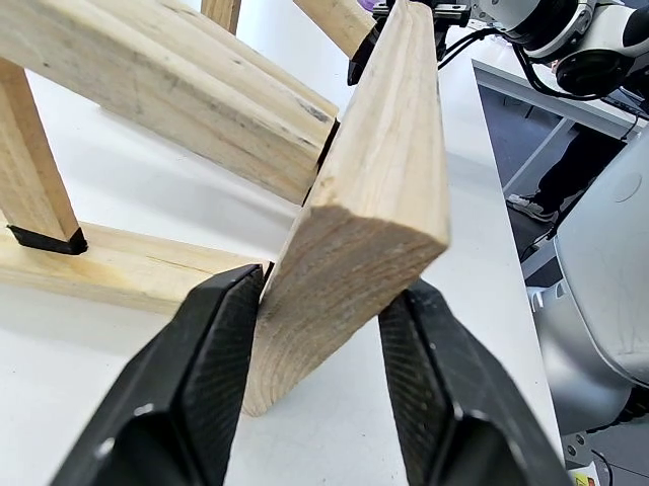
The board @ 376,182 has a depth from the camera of 63 mm.
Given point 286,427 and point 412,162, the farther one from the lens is point 286,427.
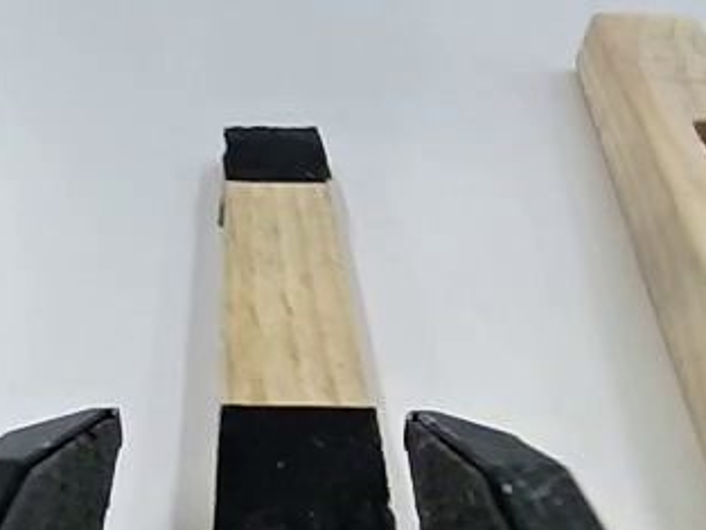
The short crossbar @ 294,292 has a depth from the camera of 139 mm.
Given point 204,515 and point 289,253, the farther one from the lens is point 289,253.
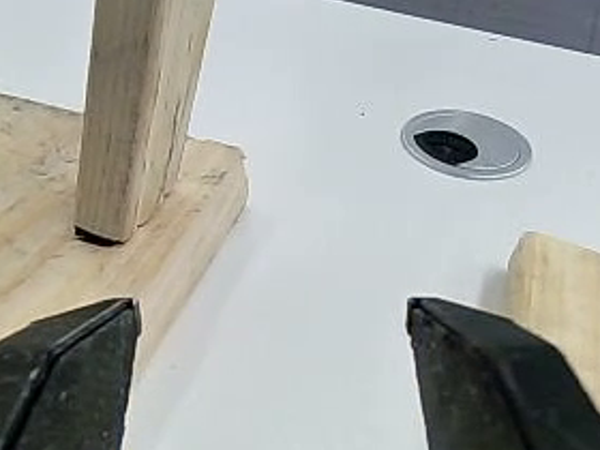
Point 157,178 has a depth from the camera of 197 mm.
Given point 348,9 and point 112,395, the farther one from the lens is point 348,9.
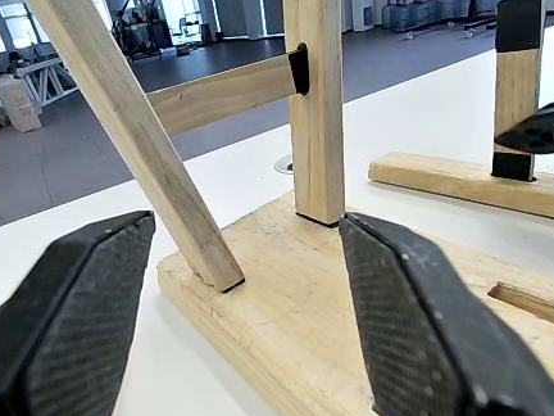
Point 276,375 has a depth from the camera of 175 mm.
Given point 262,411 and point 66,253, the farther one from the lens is point 262,411.
